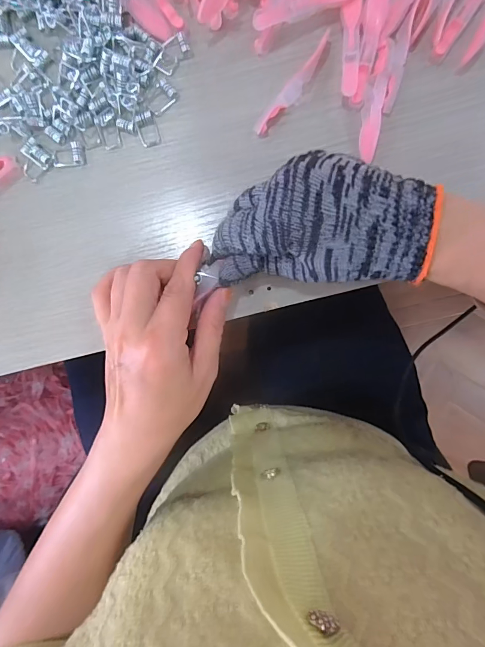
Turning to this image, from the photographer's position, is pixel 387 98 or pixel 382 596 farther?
pixel 387 98

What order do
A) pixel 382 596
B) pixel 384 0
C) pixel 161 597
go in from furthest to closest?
pixel 384 0 > pixel 161 597 > pixel 382 596

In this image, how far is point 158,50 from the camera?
10.56 inches

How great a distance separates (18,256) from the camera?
283mm

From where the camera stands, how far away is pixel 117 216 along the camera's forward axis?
27.9 centimetres

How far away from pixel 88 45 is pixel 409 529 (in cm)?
36.3

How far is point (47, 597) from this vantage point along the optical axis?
26.8cm

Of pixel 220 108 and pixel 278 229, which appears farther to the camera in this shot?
pixel 220 108

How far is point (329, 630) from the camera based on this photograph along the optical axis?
0.17 meters

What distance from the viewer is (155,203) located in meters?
0.28

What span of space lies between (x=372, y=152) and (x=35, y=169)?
0.783 feet

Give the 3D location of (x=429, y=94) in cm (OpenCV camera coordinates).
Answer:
(13.1, -15.9, 26.8)

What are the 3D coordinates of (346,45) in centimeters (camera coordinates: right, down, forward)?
(6.9, -18.4, 25.5)

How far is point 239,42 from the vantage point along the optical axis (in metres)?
0.27

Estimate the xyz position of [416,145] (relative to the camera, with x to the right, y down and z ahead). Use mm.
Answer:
(121, -124, 268)

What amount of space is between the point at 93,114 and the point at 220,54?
9.9cm

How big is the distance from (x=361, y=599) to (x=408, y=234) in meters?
0.18

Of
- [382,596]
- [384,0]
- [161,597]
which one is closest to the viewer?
[382,596]

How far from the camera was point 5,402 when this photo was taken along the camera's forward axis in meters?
0.91

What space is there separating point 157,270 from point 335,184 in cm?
11.8

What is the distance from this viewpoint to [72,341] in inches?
11.13

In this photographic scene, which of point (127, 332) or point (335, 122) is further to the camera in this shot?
point (335, 122)

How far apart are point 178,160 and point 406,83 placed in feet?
0.55
